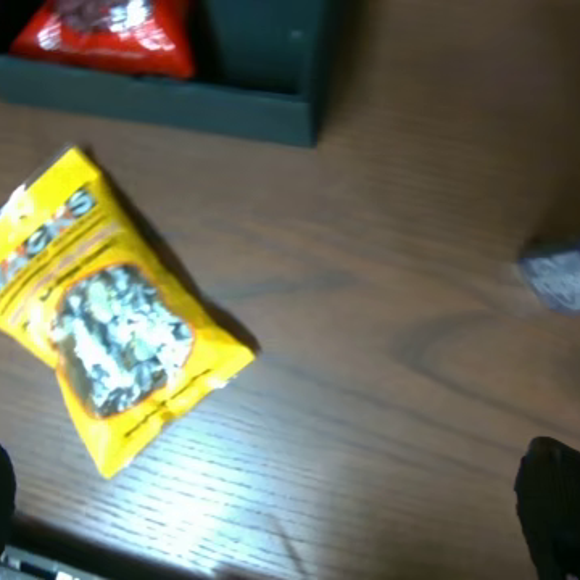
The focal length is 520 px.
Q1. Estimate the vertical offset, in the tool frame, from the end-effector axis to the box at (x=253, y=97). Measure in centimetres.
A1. 5.1cm up

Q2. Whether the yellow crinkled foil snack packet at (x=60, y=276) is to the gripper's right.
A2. nope

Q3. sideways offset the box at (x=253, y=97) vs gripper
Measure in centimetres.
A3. 0.5cm to the left

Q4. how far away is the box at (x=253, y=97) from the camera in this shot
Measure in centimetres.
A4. roughly 23.8cm

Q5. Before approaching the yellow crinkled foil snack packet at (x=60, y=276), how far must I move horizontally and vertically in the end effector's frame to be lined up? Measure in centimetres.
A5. 11.5cm to the left; 4.6cm down

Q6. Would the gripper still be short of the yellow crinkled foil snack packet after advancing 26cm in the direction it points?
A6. nope

